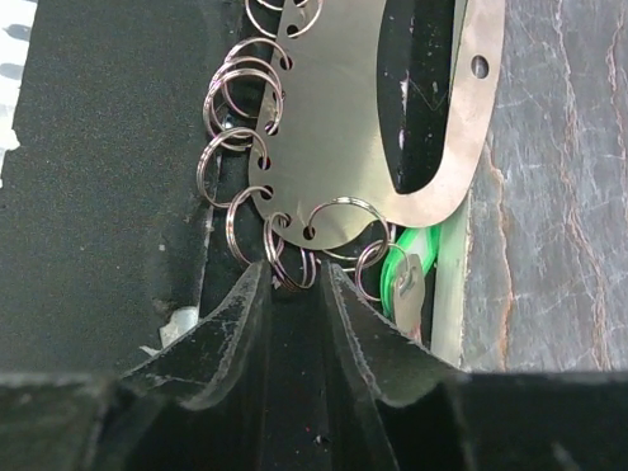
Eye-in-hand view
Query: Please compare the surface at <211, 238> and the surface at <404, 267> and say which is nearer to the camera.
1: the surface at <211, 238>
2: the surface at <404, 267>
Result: 1: the surface at <211, 238>
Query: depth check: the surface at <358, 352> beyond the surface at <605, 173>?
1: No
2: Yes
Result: 1: No
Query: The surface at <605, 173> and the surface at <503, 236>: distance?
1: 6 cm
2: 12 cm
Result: 1: 6 cm
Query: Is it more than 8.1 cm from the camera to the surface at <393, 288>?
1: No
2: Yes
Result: 2: Yes
